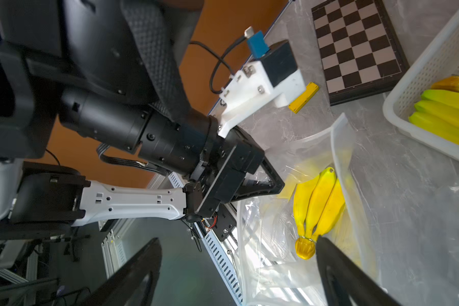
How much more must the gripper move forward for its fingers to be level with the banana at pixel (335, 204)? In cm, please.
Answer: roughly 21 centimeters
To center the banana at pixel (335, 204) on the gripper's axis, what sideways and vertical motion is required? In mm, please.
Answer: right: 199 millimeters / down: 168 millimeters
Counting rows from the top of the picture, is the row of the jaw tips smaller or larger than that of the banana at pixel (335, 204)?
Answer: larger
